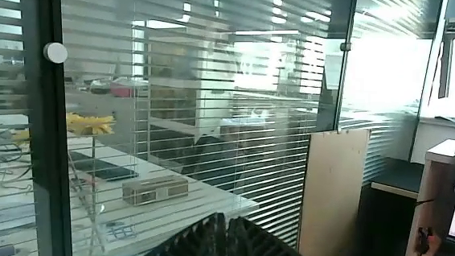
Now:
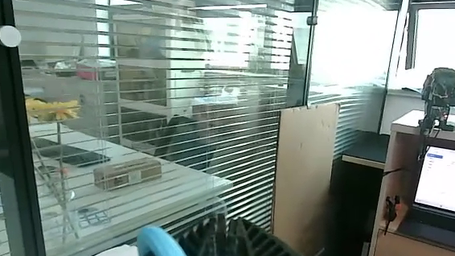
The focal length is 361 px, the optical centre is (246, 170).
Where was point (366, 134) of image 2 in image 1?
[396, 162]
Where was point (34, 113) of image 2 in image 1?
[72, 127]
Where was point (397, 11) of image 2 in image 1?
[431, 40]
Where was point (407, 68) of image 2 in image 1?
[440, 96]
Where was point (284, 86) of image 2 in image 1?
[314, 110]
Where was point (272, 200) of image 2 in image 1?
[299, 224]
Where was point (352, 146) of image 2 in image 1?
[382, 174]
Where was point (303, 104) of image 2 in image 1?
[333, 128]
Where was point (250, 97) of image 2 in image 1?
[278, 119]
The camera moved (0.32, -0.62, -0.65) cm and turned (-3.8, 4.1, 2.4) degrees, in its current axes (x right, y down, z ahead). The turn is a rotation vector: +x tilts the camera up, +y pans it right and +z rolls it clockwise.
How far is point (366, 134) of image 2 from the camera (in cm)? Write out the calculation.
In image 1: (396, 162)
Lens distortion: small
Without the rotation = (396, 162) rotated by (3.8, -4.1, -2.4) degrees = (366, 133)
Parallax in y = 133 - 134 = -1 px, too small to triangulate
Depth ~ 183.2 cm
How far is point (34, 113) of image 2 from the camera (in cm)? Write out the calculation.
In image 1: (72, 127)
Lens distortion: small
Without the rotation = (72, 127) rotated by (3.8, -4.1, -2.4) degrees = (35, 109)
Parallax in y = 109 - 113 = -4 px, too small to triangulate
Depth ~ 60.6 cm
